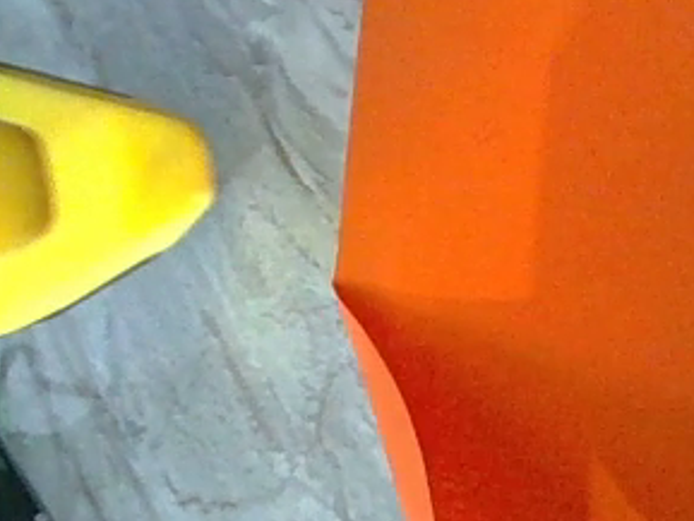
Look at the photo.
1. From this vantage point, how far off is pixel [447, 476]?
5.6 in
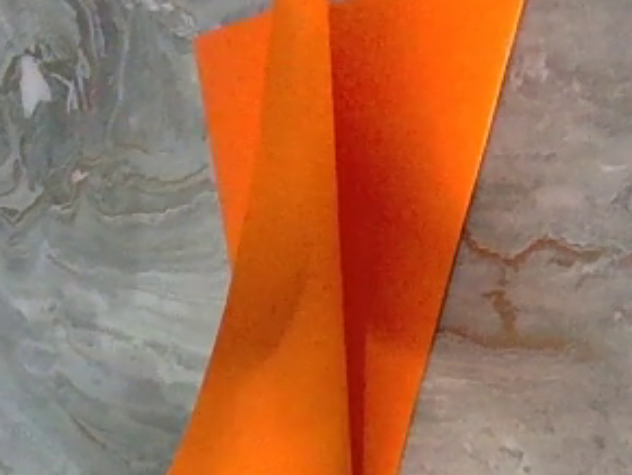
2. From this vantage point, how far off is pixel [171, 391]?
9.6 in
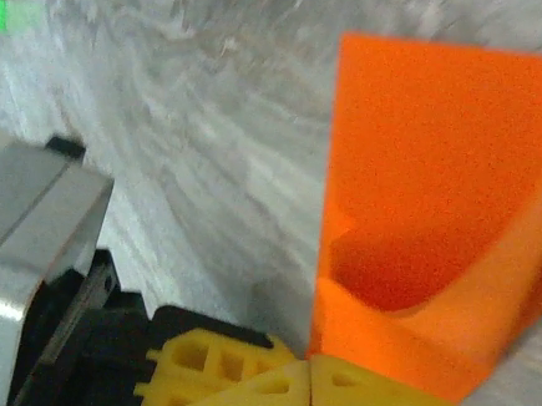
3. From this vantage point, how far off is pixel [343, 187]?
5.2 in
